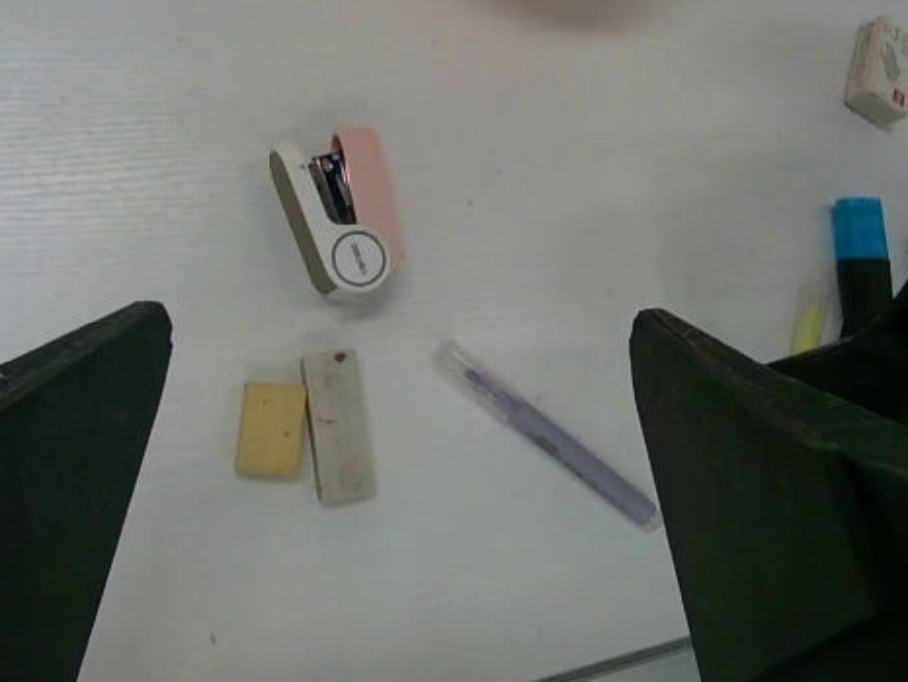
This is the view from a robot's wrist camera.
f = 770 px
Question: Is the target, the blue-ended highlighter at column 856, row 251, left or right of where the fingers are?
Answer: Right.

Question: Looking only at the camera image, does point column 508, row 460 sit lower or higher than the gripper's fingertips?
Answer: Lower.

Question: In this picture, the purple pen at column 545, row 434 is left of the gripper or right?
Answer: Right.

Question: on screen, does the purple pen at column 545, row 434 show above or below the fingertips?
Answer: Below.

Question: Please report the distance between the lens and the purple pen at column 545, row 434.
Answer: Approximately 31.2 centimeters.

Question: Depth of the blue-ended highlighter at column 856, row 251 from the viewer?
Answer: Approximately 38.1 centimeters.

